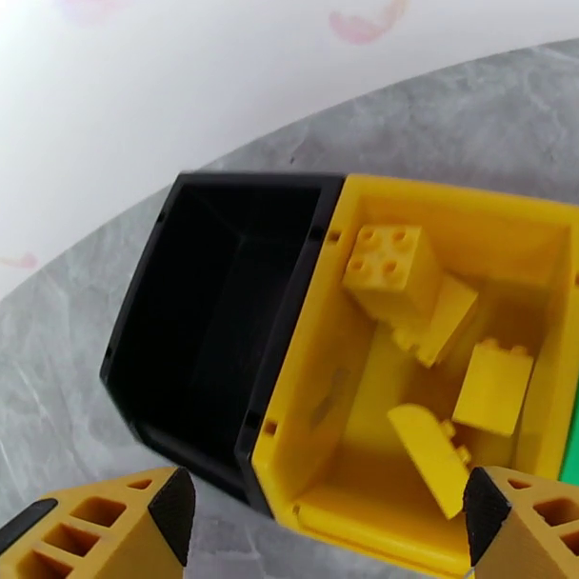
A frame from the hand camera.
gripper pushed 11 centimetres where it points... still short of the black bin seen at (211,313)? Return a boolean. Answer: True
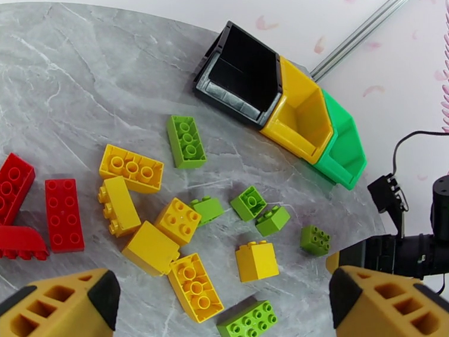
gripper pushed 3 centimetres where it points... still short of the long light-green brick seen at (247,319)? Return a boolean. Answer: True
